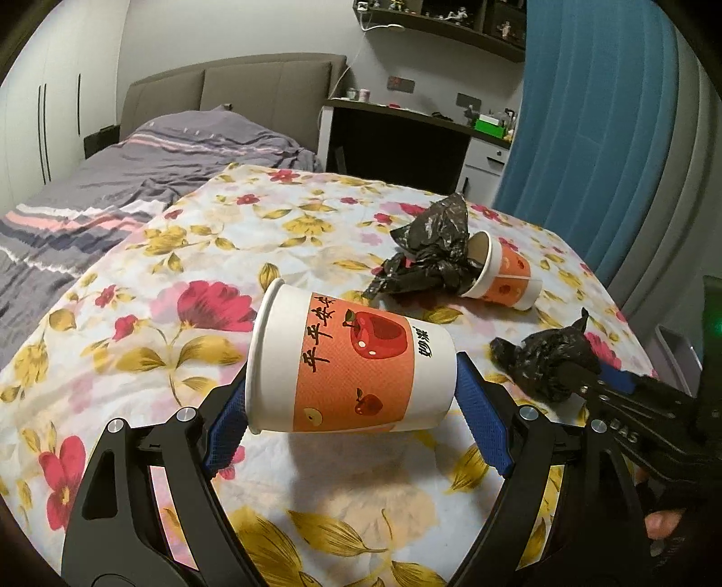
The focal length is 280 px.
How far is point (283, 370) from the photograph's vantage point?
0.09m

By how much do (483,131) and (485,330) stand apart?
61.78 inches

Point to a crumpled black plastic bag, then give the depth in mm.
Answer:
[429,252], 274 mm

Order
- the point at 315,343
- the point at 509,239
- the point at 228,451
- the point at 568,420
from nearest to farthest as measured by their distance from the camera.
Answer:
the point at 228,451 < the point at 315,343 < the point at 568,420 < the point at 509,239

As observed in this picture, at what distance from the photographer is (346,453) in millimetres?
141

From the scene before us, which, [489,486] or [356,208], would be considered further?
[356,208]

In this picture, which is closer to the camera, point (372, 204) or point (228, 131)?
point (372, 204)

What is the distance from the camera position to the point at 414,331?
0.11 meters

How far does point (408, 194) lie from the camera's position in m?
0.52

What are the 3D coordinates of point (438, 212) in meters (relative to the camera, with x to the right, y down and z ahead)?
(0.092, -0.087, 0.299)

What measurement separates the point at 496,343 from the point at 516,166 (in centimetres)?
117.8

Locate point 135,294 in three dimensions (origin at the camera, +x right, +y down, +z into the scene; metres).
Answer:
(-0.217, 0.006, 0.202)

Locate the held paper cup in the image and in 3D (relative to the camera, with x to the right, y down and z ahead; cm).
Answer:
(350,365), at (-0.3, 2.7, 9.4)

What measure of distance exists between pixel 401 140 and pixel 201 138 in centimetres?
108.8

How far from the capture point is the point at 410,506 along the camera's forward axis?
0.12 metres

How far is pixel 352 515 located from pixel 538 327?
26.4 cm

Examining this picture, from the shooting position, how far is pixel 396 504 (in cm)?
11.8

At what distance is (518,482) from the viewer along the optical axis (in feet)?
0.15

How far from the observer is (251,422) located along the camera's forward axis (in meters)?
0.09
